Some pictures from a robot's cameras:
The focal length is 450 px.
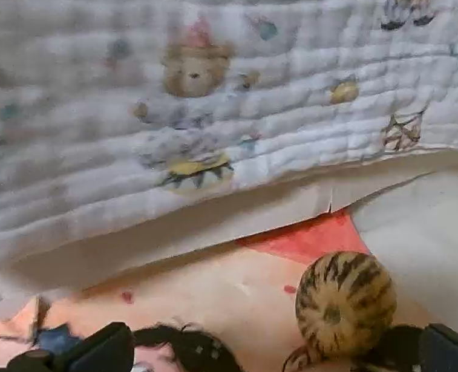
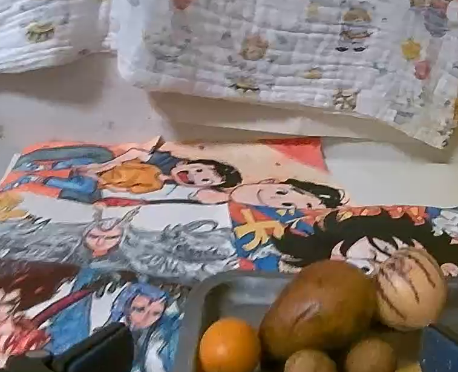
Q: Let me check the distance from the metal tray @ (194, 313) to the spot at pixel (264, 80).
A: ~31.7 cm
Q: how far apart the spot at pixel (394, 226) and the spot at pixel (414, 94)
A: ~20.6 cm
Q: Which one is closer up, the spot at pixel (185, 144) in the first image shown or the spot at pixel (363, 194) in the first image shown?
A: the spot at pixel (185, 144) in the first image shown
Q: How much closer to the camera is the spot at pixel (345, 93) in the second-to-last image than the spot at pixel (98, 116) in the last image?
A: 31.5 cm
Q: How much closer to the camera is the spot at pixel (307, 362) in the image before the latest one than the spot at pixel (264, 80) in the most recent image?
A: 29.1 cm
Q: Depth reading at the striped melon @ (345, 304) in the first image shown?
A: ~19.2 cm
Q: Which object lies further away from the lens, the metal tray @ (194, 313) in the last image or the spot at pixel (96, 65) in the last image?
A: the spot at pixel (96, 65) in the last image
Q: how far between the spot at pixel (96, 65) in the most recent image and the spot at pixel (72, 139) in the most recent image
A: ~9.7 cm
